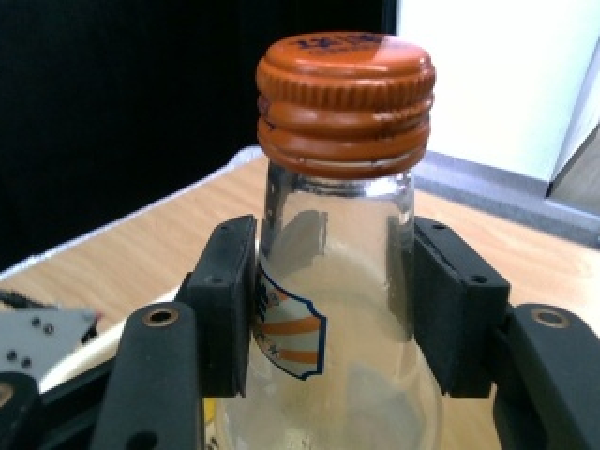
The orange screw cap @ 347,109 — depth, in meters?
0.069 meters
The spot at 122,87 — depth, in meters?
1.202 meters
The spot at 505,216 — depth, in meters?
1.657 meters
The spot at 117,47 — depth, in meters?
1.146 meters
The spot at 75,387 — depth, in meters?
0.064 meters
